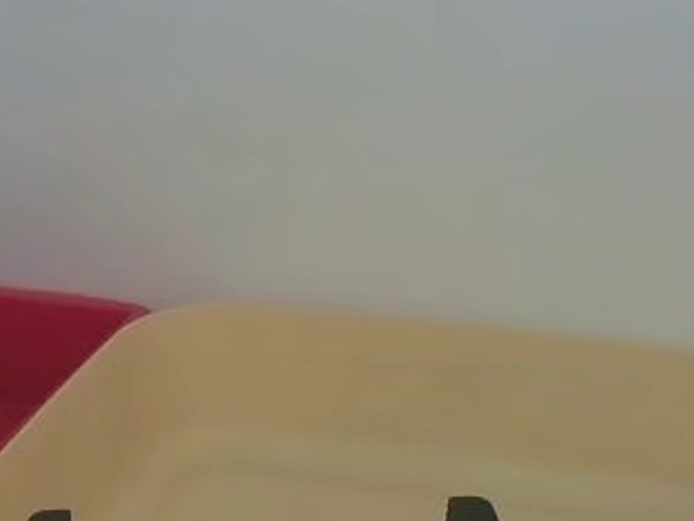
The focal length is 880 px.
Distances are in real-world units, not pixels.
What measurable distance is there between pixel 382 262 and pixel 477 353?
0.064m

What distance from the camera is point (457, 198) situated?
42.4cm

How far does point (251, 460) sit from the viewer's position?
43.8 centimetres

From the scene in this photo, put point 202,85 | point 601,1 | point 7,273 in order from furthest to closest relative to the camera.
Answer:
point 7,273
point 202,85
point 601,1

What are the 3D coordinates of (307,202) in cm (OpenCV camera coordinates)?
(-2.1, -2.7, 43.7)

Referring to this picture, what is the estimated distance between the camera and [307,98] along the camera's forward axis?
1.380 feet

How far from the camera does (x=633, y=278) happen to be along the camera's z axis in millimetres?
423

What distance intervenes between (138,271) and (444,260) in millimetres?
161

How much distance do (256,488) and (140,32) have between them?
22.7cm

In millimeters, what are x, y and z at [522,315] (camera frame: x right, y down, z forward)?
(83, 28, 437)

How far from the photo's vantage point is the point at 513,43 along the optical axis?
1.309ft

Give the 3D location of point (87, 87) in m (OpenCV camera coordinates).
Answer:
(-0.130, -0.087, 0.436)

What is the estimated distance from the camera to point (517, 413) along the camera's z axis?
0.424m

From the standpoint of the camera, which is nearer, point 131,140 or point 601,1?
point 601,1

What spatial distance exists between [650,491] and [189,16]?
309 mm

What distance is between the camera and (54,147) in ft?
1.473

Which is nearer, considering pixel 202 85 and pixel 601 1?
pixel 601 1

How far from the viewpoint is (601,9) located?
0.390 metres

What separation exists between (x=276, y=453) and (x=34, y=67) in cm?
23.2

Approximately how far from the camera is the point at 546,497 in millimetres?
418

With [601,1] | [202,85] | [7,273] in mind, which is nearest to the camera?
[601,1]

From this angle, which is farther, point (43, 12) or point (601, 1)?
point (43, 12)

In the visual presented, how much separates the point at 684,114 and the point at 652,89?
1.7cm
